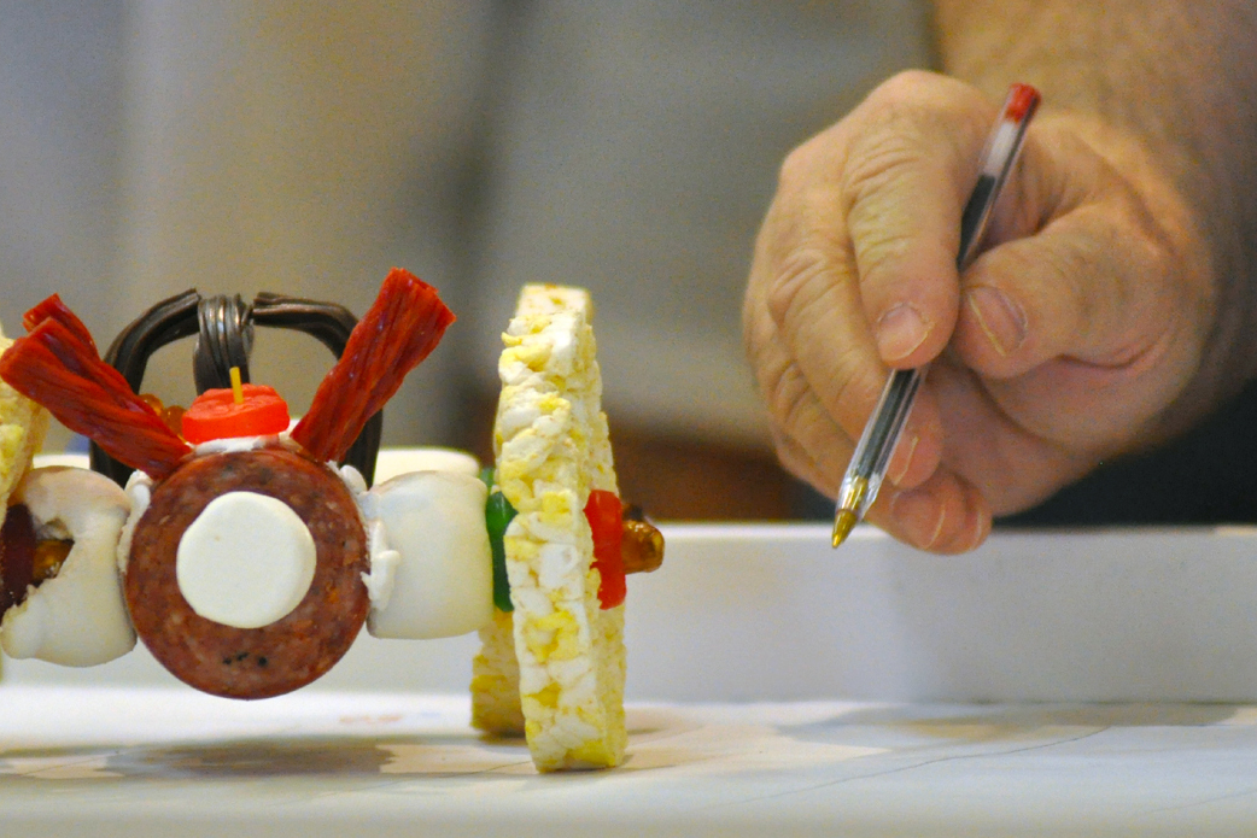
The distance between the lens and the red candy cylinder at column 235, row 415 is 34 cm.
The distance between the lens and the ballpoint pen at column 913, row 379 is 42 cm.
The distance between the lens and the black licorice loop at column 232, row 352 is 37 cm.
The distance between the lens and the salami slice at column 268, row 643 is 33 cm.
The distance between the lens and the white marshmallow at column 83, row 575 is 34 cm.
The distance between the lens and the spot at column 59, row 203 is 58 cm.
